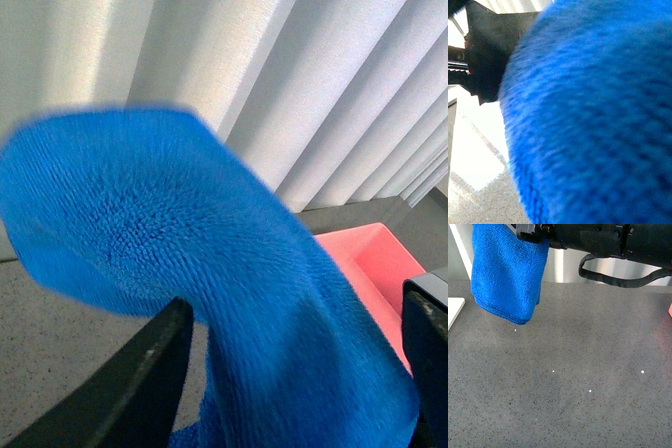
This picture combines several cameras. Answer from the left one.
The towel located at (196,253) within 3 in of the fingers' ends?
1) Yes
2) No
1
